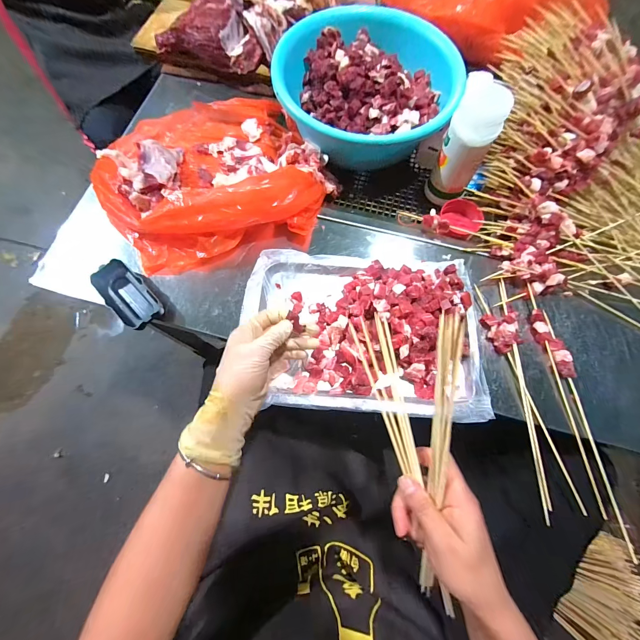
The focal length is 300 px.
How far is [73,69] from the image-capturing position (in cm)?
61.9

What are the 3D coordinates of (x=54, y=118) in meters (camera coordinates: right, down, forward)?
(-0.983, -0.746, 1.097)

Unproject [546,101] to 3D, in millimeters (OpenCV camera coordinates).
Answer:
(301, -291, 394)

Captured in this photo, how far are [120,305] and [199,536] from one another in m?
0.31

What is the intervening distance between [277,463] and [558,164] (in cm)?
56.1

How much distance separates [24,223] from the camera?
1.14 meters

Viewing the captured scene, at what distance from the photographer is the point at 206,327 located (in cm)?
41.4

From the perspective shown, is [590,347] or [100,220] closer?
[590,347]

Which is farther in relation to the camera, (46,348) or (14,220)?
(14,220)

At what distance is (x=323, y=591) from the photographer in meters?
0.33

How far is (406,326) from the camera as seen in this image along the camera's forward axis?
37.6cm

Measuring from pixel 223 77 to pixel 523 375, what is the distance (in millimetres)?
702

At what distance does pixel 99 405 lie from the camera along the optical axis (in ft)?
2.88

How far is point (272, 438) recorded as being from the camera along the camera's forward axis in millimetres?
463

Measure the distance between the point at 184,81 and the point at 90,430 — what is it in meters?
0.92

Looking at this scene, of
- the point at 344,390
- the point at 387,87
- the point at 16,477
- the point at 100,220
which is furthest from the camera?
the point at 16,477

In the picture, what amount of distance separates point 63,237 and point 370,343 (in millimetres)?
506

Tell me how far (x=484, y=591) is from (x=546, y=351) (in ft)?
0.97

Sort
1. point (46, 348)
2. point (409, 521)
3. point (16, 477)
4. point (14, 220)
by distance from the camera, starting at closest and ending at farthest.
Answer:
point (409, 521)
point (16, 477)
point (46, 348)
point (14, 220)

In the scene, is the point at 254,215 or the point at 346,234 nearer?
the point at 254,215

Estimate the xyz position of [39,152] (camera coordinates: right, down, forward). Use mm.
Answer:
(-1036, -621, 1096)

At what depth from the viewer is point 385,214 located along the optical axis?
49.9 cm

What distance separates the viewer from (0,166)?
1.06 meters
